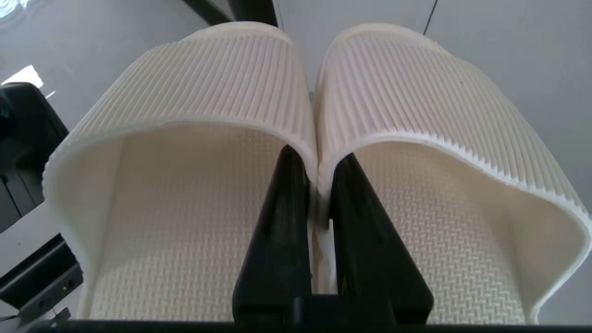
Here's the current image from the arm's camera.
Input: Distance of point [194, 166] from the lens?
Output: 0.156 metres
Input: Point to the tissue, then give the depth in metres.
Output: Tissue not found
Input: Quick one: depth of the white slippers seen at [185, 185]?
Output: 0.150 metres
